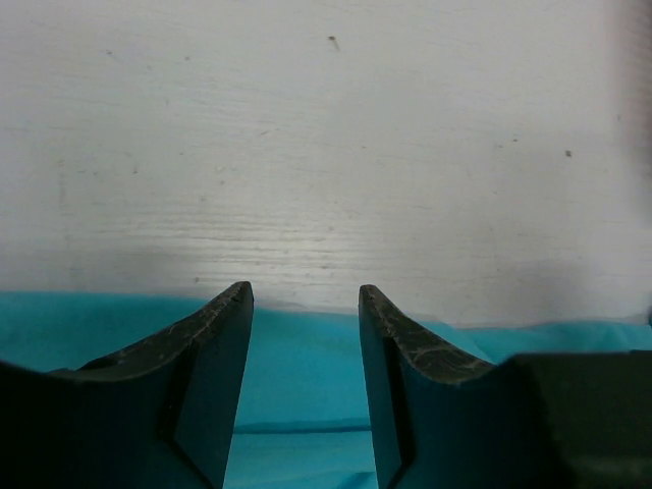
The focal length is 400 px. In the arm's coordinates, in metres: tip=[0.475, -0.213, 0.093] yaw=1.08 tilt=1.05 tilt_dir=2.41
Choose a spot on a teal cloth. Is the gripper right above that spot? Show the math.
Teal cloth: at (302, 435)
Going straight down, the gripper lands at: (256, 293)
Offset right in the picture ≈ 0.028 m
Offset up in the picture ≈ -0.078 m
Picture right, in the arm's axes = (cos(yaw), sin(yaw)) = (cos(1.08), sin(1.08)) = (0.471, 0.882)
Picture up, in the arm's axes = (-sin(yaw), cos(yaw)) = (-0.882, 0.471)
Move = offset right * picture right + offset up * picture up = 0.028 * (0.471, 0.882) + (-0.078) * (-0.882, 0.471) = (0.082, -0.012) m
New position = tip + move = (0.475, -0.213) + (0.082, -0.012) = (0.557, -0.225) m
Distance to move = sqrt(0.082^2 + (-0.012)^2) = 0.083 m
Lined up (within 0.02 m)? 0.083 >= 0.02, so no
